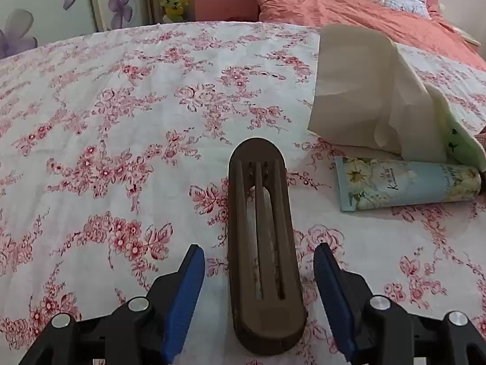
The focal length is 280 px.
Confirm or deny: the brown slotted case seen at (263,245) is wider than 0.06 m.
nope
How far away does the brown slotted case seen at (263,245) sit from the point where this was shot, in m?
0.117
